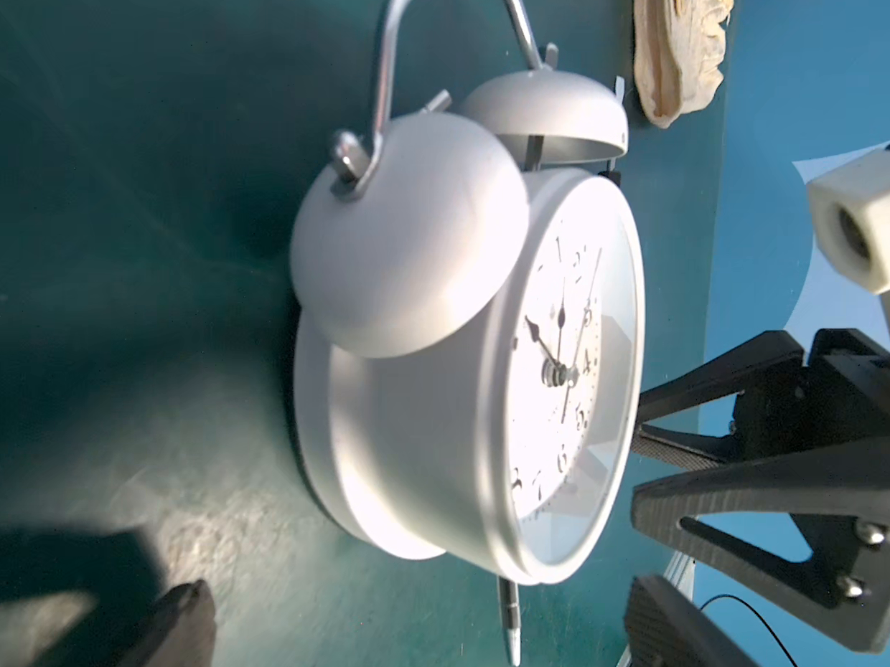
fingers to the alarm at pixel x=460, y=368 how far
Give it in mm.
That's about 41 millimeters.
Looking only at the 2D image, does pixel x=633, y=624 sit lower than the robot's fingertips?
Yes.
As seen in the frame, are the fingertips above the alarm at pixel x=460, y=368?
No.
